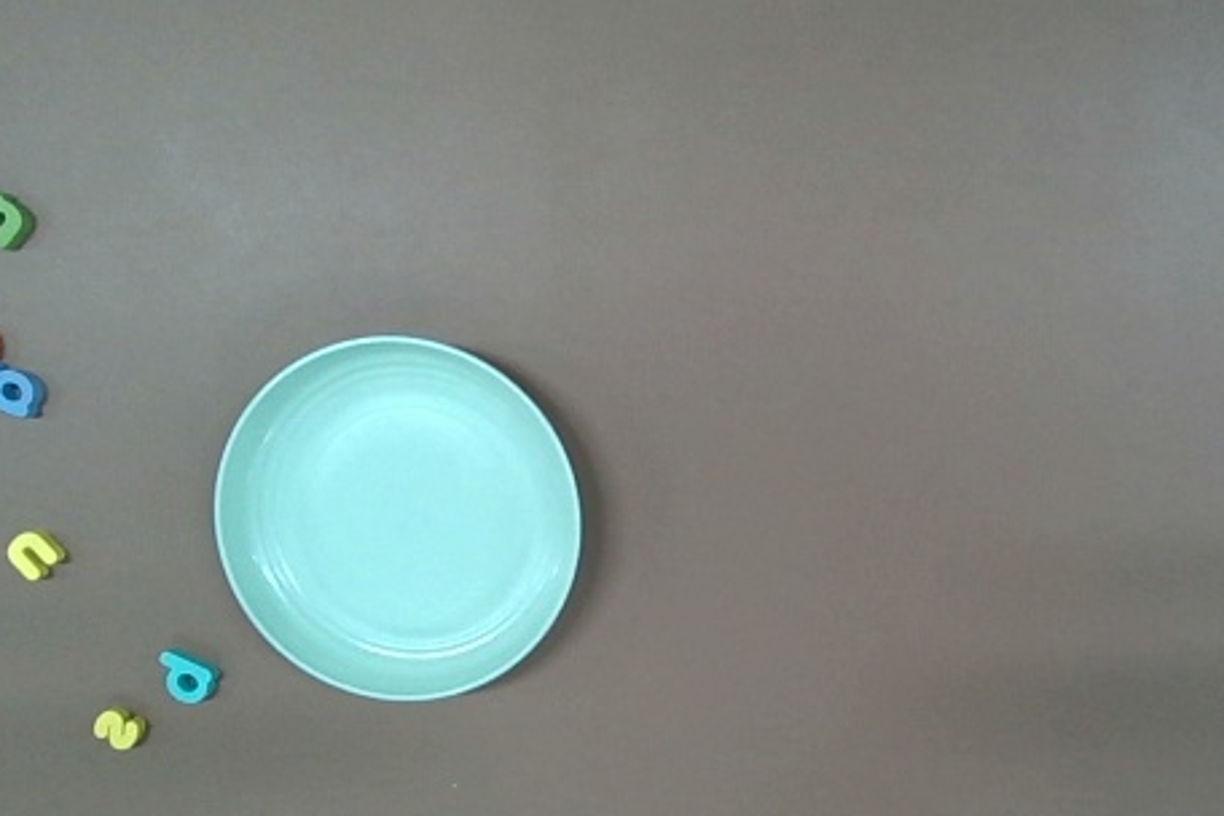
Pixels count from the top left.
Does the bright blue round plate fit in 29 centimeters of space side to side? Answer: yes
